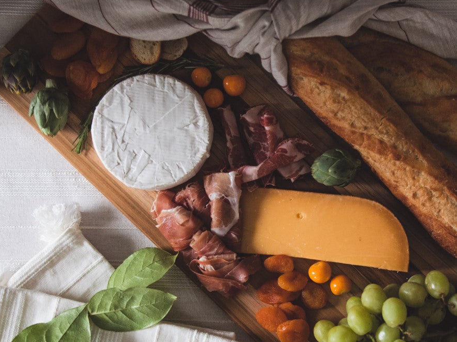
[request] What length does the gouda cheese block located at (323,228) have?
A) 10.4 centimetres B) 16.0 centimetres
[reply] B
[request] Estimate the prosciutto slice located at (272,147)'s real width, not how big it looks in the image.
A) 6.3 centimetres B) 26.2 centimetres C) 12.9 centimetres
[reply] A
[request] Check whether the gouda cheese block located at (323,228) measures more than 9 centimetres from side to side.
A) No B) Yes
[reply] A
